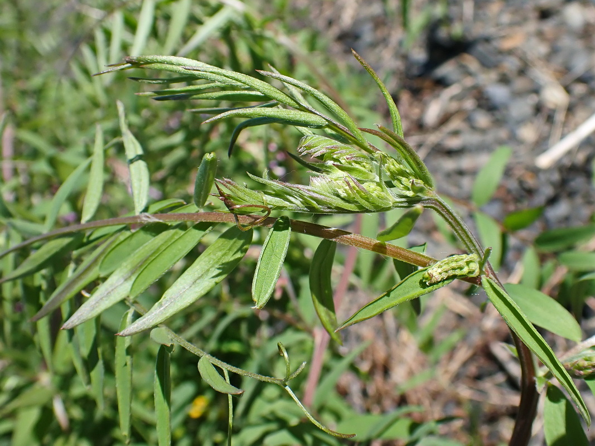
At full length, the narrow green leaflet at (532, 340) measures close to 3 centimeters.
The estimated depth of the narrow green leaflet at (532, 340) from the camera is 11 centimeters.
